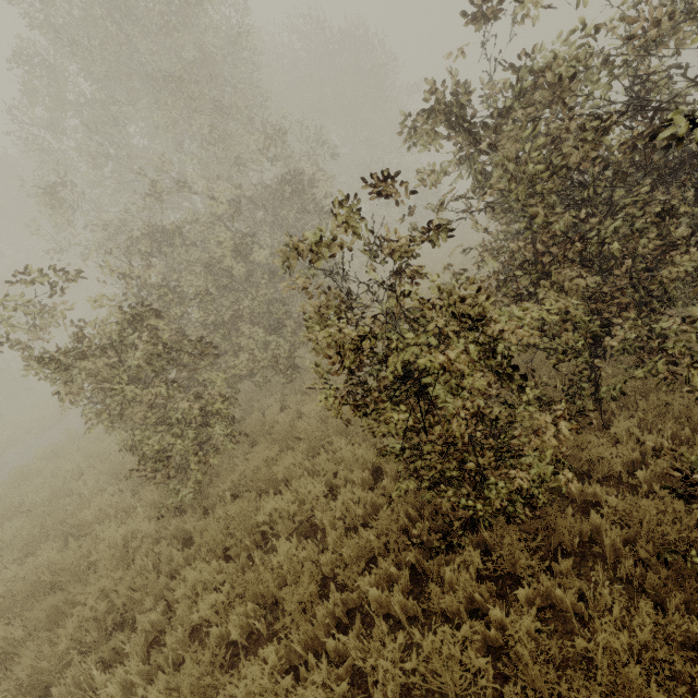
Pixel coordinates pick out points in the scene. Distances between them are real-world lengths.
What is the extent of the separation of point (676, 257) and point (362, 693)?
15.8ft

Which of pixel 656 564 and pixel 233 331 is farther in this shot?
pixel 233 331

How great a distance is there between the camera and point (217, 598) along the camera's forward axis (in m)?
4.49

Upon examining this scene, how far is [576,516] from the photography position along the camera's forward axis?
160 inches

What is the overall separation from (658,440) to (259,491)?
5.57m

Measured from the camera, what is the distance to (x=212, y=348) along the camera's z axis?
5.63m

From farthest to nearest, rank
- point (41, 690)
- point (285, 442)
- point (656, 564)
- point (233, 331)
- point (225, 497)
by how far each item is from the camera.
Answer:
point (233, 331) > point (285, 442) > point (225, 497) > point (41, 690) > point (656, 564)

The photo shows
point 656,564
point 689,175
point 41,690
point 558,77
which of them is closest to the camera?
point 558,77

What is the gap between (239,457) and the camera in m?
7.46

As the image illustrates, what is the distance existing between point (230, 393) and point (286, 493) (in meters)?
3.85

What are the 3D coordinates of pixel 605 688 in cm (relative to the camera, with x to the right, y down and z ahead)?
(195, 258, 265)

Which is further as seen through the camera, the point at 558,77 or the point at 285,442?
the point at 285,442

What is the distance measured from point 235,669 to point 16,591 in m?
4.00

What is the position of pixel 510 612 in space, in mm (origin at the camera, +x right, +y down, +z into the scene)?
(1515, 2465, 3266)

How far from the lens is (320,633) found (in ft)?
11.6

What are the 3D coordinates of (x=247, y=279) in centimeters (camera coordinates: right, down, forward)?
(-237, -161, 812)

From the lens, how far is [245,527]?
5.27 meters

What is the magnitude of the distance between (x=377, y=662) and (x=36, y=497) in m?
9.00

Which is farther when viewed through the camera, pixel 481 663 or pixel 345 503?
pixel 345 503

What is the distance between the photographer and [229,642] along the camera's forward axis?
4.05 metres

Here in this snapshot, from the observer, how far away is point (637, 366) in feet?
14.4

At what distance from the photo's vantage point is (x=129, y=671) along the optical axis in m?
3.87

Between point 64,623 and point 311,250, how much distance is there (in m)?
5.83
